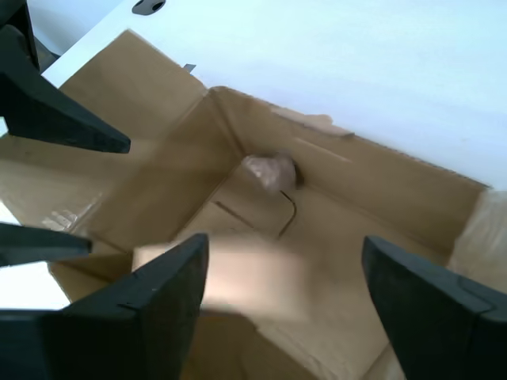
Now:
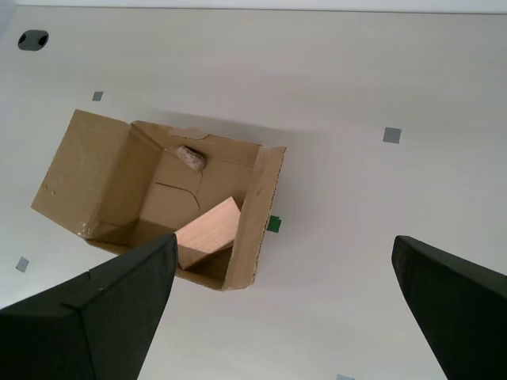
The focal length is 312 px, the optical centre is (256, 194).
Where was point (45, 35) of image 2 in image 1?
[162, 1]
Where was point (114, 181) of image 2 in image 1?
[145, 173]
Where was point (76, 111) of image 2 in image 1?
[126, 32]
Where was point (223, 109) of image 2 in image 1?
[362, 121]
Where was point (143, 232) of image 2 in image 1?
hidden
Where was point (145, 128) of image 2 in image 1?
[229, 106]
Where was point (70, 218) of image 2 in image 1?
[38, 209]
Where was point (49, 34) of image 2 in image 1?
[166, 1]
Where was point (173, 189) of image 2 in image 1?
[239, 222]
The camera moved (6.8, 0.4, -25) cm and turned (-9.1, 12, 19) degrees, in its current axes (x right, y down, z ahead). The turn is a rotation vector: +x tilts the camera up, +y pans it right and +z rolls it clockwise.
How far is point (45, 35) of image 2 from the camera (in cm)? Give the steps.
Same point in image 1: (162, 1)
Lens distortion: small
Corrected for the turn = (162, 1) rotated by (9.1, -12, -19) degrees = (-17, -39)
Shift in y = -39 - 35 = -74 px
Pixels from centre = -39 - 194 = -233 px
Depth = (focal length * move down - pixels from centre * move ahead) / shift = (312 * 0.4 - (-233) * (-25)) / (-74) = (124.8 - 5825) / (-74) = -5700.2 / (-74) = 77.0 cm
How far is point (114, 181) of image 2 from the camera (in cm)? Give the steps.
Same point in image 1: (145, 173)
Lens distortion: small
Corrected for the turn = (145, 173) rotated by (9.1, -12, -19) degrees = (53, 172)
Shift in x = 53 - 114 = -61 px
Pixels from centre = 53 - 256 = -203 px
Depth = (focal length * move right - pixels from centre * move ahead) / shift = (312 * 6.8 - (-203) * (-25)) / (-61) = (2121.6 - 5075) / (-61) = -2953.4 / (-61) = 48.4 cm
